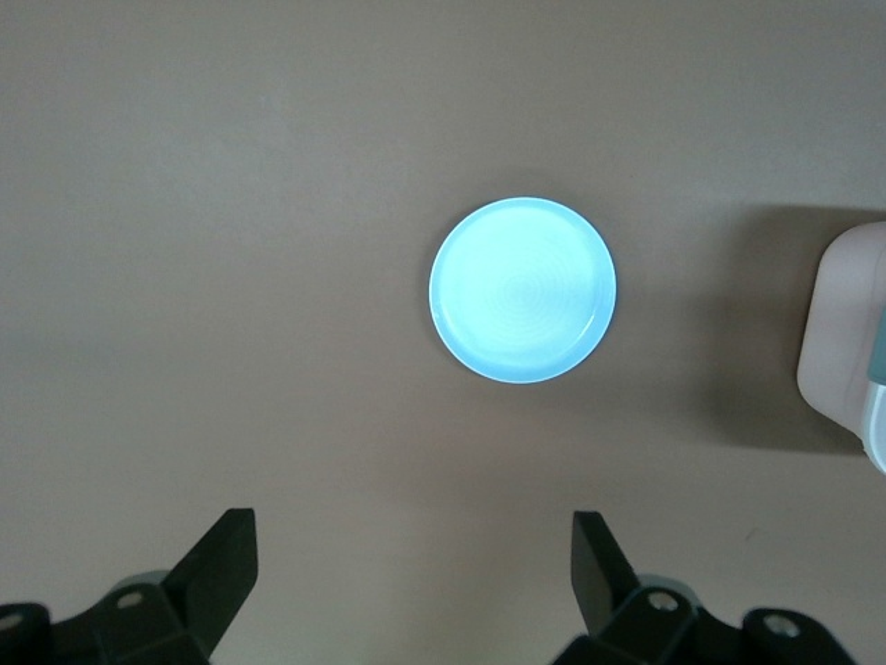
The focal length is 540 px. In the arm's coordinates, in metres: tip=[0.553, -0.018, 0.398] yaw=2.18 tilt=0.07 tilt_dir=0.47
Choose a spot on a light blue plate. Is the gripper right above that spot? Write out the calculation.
Light blue plate: at (523, 270)
Where the gripper would land: (441, 338)
Error right in the image ≈ 0.085 m
Error up in the image ≈ 0.066 m
Image right, in the arm's axes = (cos(yaw), sin(yaw)) = (cos(2.18), sin(2.18)) = (-0.572, 0.820)
Image up, in the arm's axes = (-sin(yaw), cos(yaw)) = (-0.820, -0.572)
Move = error right × image right + error up × image up = 0.085 × (-0.572, 0.820) + 0.066 × (-0.820, -0.572) = (-0.103, 0.032) m
Target = tip + move = (0.553, -0.018) + (-0.103, 0.032) = (0.450, 0.014) m
Distance to move = √((-0.103)² + 0.032²) = 0.108 m
Lined up (within 0.02 m)? 0.108 ≥ 0.02, so no
